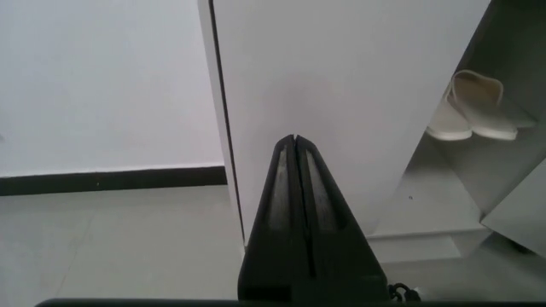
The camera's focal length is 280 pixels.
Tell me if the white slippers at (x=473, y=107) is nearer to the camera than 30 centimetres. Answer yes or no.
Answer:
No
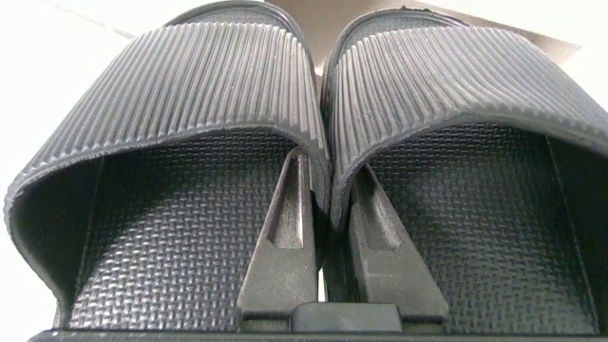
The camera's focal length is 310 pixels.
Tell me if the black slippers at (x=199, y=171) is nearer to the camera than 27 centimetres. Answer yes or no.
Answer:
Yes
